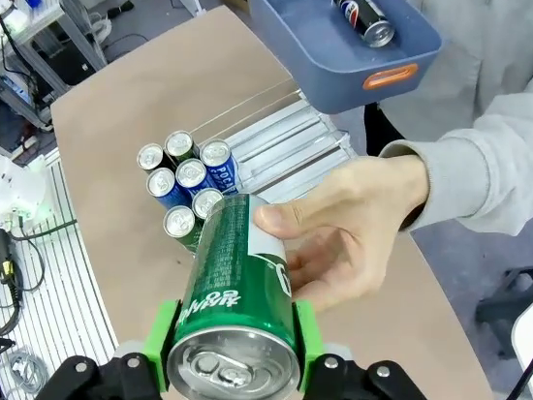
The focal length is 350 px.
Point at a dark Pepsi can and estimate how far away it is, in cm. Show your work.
Pixel: (162, 185)
Edges: (156, 199), (177, 184)
Span in the image = sqrt((177 - 156)**2 + (199 - 184)**2) = 26 px
Real span ~ 4.3 cm
Depth = focal length * real span / span in the image = 350 * 4.3 / 26 = 57.9 cm
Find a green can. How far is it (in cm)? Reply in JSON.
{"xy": [233, 361], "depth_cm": 11.1}
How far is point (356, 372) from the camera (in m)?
0.101
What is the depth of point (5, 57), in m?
1.400
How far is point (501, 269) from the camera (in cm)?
127.7
